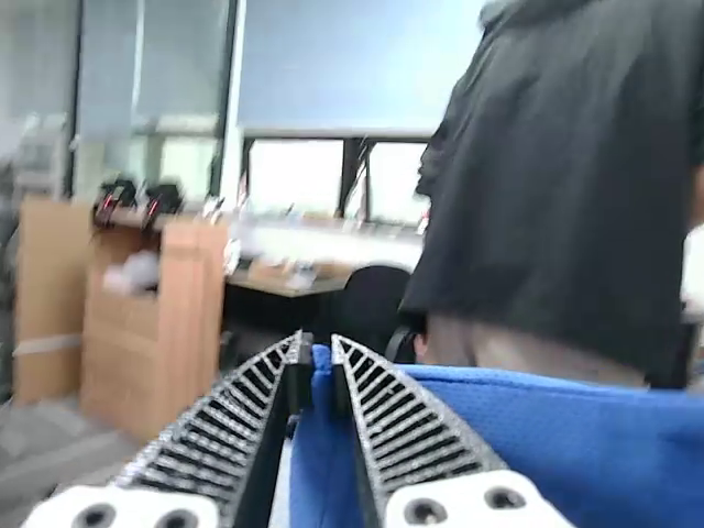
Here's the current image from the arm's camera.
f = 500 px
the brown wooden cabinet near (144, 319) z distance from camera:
1.75 m
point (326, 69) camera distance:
2.31 m
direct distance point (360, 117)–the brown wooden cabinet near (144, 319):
1.23 m
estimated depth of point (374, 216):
2.19 m
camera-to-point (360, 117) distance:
2.22 m
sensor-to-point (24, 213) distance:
1.93 m
